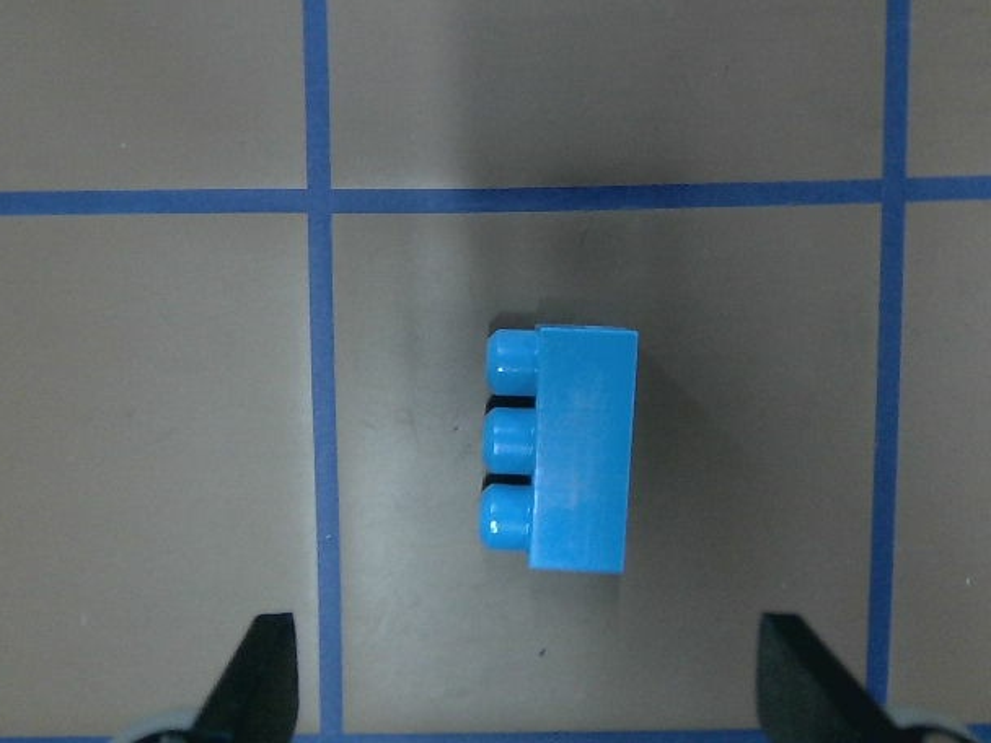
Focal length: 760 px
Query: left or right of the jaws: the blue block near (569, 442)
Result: right
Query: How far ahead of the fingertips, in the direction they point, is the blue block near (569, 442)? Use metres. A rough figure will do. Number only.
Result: 0.13
